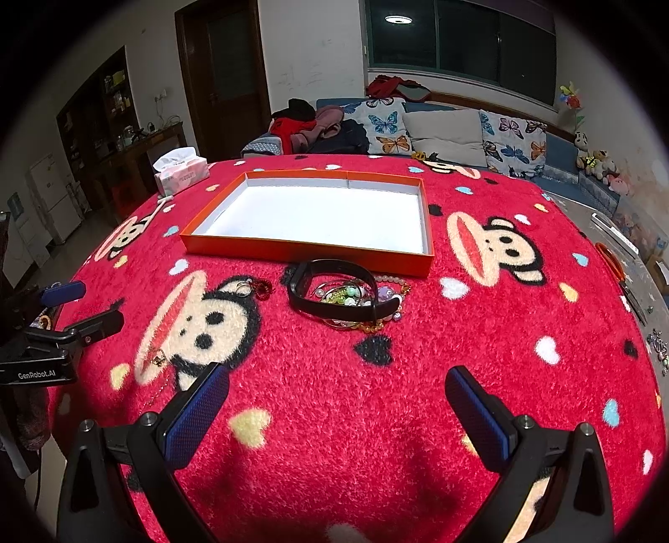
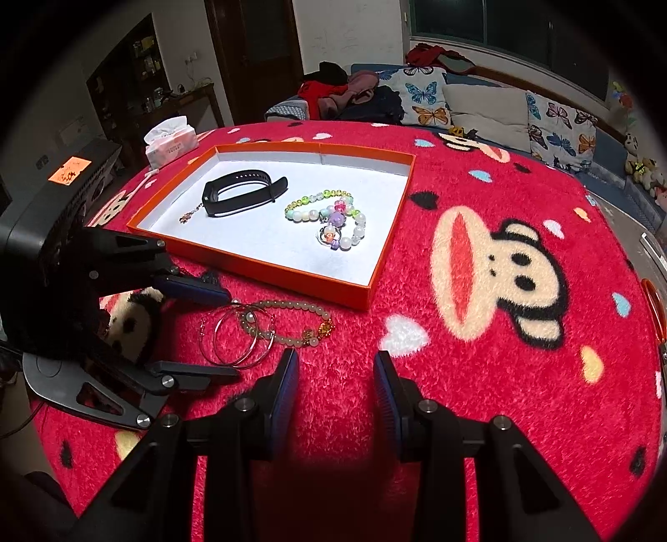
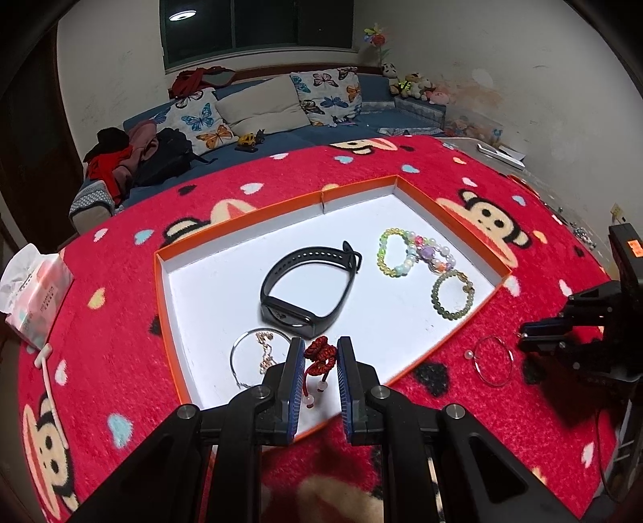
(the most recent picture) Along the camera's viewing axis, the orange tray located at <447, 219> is 0.256 m out.
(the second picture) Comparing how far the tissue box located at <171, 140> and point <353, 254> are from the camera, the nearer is point <353, 254>.
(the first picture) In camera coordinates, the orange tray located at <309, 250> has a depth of 0.259 m.
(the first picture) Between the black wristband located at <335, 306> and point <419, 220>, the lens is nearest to the black wristband located at <335, 306>.
